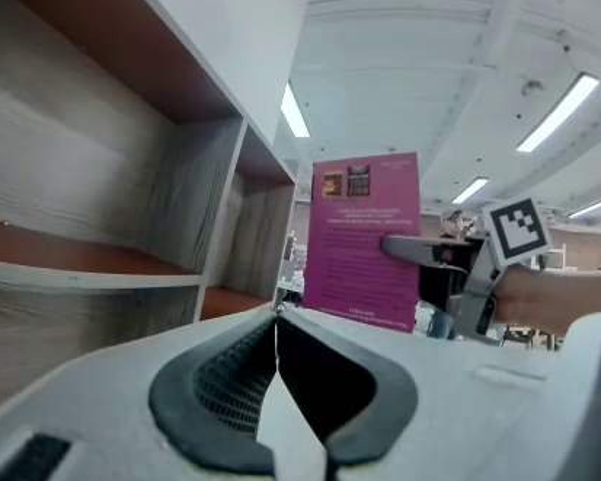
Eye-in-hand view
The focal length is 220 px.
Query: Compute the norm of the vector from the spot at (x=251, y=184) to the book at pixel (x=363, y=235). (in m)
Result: About 0.330 m apart.
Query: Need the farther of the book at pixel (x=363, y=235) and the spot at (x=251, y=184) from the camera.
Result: It would be the spot at (x=251, y=184).
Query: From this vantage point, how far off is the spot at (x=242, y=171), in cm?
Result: Estimated at 45.8 cm.
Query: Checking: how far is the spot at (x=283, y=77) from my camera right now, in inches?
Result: 24.5 in, roughly.
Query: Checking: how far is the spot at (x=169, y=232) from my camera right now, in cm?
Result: The spot at (x=169, y=232) sits about 25.9 cm away.
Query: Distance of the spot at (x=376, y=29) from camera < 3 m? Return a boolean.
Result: true
